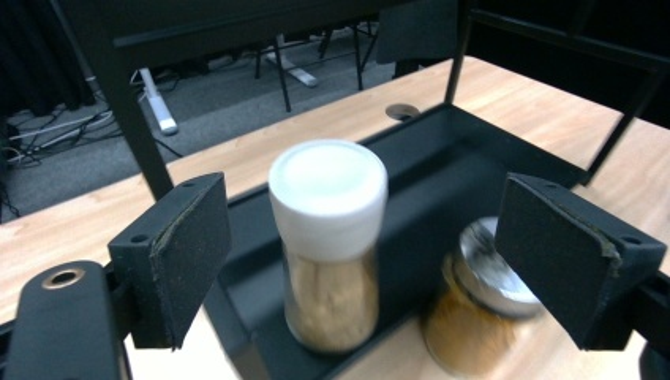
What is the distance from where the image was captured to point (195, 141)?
184.5 centimetres

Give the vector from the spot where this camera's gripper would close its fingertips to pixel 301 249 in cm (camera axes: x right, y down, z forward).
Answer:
(-2.5, 2.5, 4.6)

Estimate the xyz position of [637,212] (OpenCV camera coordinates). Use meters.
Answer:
(0.295, 0.022, 0.332)

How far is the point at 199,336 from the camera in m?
0.248

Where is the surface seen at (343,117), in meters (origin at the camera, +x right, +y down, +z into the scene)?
(0.012, -0.101, 0.478)

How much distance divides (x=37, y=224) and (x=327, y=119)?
1.117 feet

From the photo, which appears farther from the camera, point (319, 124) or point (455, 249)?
point (319, 124)

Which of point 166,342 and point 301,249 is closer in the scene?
point 166,342

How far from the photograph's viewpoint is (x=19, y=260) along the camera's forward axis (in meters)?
0.298

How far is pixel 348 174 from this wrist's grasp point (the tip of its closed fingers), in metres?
0.042

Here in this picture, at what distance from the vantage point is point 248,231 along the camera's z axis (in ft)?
1.016

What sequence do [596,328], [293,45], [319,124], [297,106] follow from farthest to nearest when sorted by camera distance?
[293,45]
[297,106]
[319,124]
[596,328]

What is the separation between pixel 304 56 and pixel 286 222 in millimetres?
2594

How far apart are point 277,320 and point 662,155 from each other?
0.468 meters

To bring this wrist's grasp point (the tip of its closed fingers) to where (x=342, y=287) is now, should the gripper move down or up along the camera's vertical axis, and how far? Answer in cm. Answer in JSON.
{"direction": "down", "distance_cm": 4.8}

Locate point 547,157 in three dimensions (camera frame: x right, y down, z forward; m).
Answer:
(0.236, -0.037, 0.379)

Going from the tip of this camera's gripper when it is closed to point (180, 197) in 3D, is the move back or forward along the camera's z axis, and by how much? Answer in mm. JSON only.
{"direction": "back", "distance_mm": 26}

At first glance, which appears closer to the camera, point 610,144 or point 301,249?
point 301,249

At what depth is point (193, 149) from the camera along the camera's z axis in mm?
1790

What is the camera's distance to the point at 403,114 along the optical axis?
0.476 metres

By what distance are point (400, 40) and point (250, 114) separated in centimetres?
98.6

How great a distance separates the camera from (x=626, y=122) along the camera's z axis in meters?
0.305

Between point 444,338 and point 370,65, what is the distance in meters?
2.319

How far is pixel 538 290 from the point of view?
88 millimetres

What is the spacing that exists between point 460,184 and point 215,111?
1985 millimetres

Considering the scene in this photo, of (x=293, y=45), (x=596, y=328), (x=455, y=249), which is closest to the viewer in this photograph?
(x=596, y=328)

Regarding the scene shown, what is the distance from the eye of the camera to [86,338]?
4.9 cm
